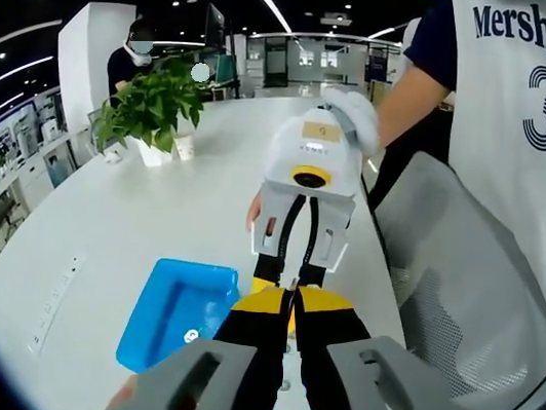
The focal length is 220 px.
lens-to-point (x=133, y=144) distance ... 34.8 inches
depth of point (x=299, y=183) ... 6.1 inches
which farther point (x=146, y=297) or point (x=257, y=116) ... Point (x=257, y=116)
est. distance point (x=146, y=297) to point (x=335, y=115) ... 11.6 inches
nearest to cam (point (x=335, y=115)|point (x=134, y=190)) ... Point (x=335, y=115)
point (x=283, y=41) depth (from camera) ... 180.6 inches
